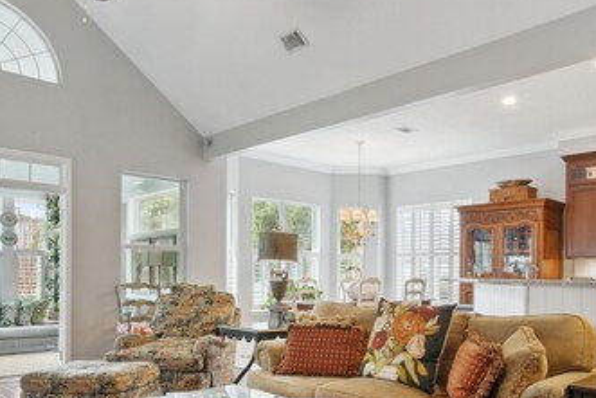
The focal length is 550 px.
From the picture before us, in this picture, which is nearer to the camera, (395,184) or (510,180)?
(510,180)

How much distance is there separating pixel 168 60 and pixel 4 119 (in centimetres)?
174

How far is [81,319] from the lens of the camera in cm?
602

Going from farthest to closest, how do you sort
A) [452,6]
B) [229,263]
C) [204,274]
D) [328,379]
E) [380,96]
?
1. [229,263]
2. [204,274]
3. [380,96]
4. [452,6]
5. [328,379]

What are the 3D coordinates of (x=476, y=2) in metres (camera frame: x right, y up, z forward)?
(1.26, 1.36, 3.94)

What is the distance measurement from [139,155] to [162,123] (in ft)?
1.68

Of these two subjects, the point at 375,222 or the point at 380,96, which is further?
the point at 375,222

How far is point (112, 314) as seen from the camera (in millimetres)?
6277

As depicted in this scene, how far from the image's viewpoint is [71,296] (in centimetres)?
599

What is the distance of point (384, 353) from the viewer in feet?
10.7

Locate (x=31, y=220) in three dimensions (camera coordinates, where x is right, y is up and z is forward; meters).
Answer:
(-4.49, -0.42, 9.73)

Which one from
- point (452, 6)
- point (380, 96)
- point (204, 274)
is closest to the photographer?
point (452, 6)

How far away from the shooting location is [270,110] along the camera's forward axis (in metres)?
6.20

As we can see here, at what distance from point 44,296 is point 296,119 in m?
6.08

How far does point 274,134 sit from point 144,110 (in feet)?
5.37

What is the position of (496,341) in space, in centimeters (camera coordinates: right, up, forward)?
(112, -80, 293)

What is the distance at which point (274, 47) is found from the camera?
534cm

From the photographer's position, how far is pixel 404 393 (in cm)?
294

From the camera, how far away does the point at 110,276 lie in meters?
6.32

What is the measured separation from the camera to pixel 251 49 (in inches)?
217

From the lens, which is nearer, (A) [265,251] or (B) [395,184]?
(A) [265,251]

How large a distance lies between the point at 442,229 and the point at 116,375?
20.9ft

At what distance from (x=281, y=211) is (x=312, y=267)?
3.68ft
